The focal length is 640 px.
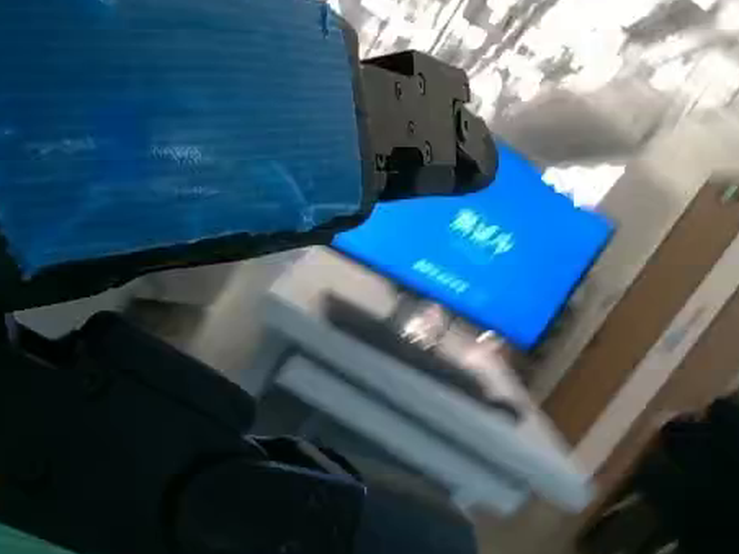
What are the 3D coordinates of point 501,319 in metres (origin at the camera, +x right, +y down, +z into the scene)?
(0.292, 0.095, 1.418)

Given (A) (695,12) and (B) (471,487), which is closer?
(B) (471,487)

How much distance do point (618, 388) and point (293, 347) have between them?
3047 mm

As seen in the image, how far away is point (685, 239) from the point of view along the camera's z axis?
12.988 feet

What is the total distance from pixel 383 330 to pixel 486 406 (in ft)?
0.860

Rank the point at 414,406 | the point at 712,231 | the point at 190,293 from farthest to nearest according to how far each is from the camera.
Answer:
the point at 712,231, the point at 190,293, the point at 414,406

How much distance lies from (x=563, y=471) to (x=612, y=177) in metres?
3.702

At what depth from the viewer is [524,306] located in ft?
4.655

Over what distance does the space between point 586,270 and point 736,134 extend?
3.348m

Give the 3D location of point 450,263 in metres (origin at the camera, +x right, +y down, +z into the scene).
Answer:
(0.169, -0.026, 1.347)

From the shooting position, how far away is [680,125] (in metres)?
4.466

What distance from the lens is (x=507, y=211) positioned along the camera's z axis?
1339mm

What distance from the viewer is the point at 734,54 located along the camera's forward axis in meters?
3.828

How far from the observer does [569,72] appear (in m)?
4.693

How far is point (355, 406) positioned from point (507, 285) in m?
0.462

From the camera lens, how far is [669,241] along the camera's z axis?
4.114m

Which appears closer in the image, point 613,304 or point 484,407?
point 484,407

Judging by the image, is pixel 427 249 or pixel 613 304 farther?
pixel 613 304

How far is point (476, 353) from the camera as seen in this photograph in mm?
1725

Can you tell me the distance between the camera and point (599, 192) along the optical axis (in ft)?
14.815

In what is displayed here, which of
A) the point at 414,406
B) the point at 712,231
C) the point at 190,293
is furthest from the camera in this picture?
the point at 712,231

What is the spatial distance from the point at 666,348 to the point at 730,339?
1.362 feet

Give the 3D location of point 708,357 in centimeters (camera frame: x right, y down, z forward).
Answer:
(173.8, 41.0, 324.5)
